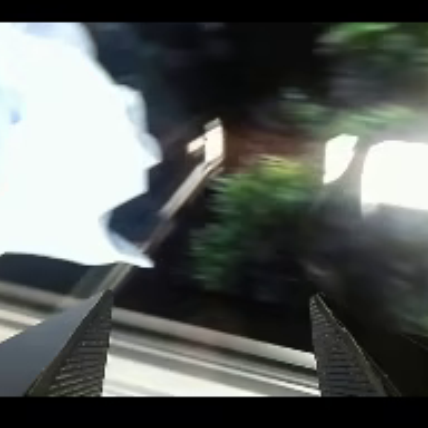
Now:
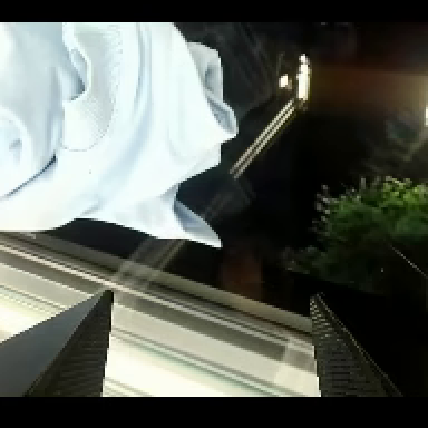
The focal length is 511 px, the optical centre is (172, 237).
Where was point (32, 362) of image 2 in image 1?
on the gripper
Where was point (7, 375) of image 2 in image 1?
on the gripper
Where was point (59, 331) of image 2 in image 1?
on the gripper
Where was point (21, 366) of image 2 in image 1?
on the gripper
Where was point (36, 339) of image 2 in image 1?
on the gripper
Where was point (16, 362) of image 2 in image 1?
on the gripper
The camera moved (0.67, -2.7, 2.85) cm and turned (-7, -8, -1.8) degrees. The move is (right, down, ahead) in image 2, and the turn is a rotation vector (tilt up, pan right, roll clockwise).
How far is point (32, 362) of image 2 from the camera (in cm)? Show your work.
In image 1: it moves with the camera, so can't triangulate
Depth ≈ 12.3 cm
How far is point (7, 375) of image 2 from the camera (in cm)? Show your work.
In image 1: it moves with the camera, so can't triangulate
Depth ≈ 11.2 cm
